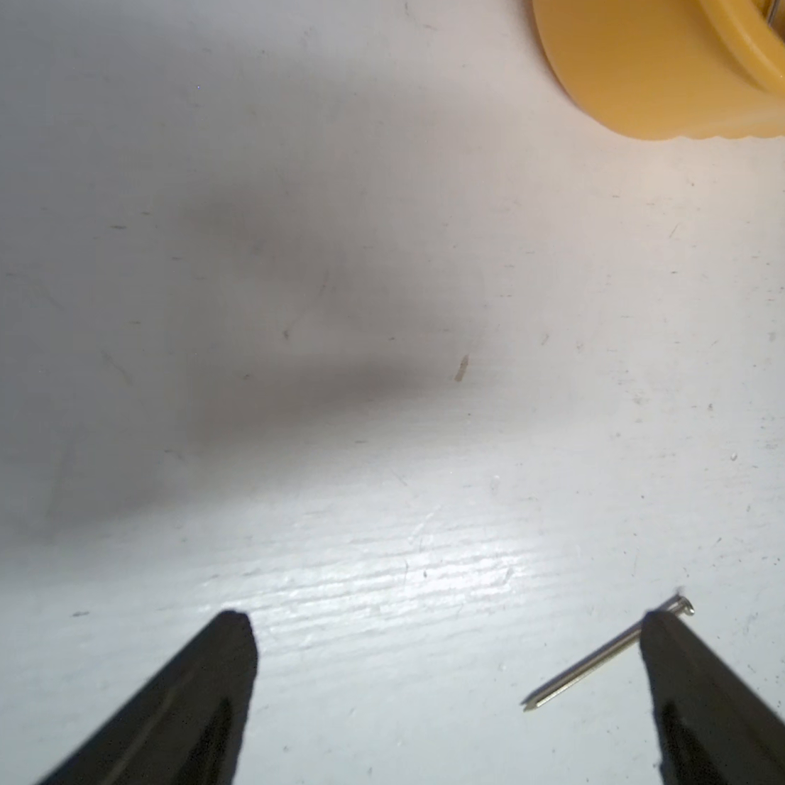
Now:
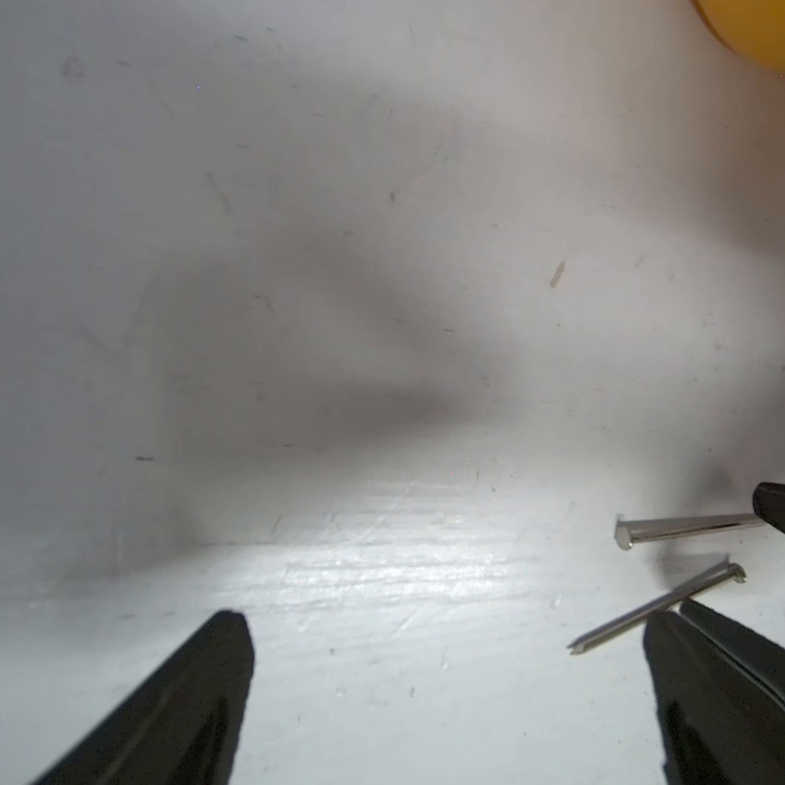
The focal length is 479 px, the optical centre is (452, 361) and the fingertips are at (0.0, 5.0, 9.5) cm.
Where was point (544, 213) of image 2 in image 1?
[440, 316]
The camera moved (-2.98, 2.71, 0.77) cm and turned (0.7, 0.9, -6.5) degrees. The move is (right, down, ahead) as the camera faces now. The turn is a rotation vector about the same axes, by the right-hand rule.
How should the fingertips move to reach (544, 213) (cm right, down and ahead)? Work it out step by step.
In image 1: (440, 316)
Lens distortion: small
Corrected for the turn = (440, 316) rotated by (-0.7, -0.9, 6.5) degrees = (437, 320)
Disparity in x = 437 − 544 = -107 px
Pixels from centre = 437 − 452 = -15 px
Depth = (focal length × move right − pixels from centre × move ahead) ÷ disparity = (479 × (-2.98) − (-15) × 0.77) ÷ (-107) = (-1427.42 − (-11.55)) ÷ (-107) = -1415.87 ÷ (-107) = 13.2 cm
Right of the camera ≈ 2.5 cm
Down from the camera ≈ -3.9 cm
From the fingertips = (right, down, depth) − fingertips = (2.5, -3.9, 13.2) − (0.0, 5.0, 9.5) = (2.5, -8.9, 3.7) cm
Between the fingers? no
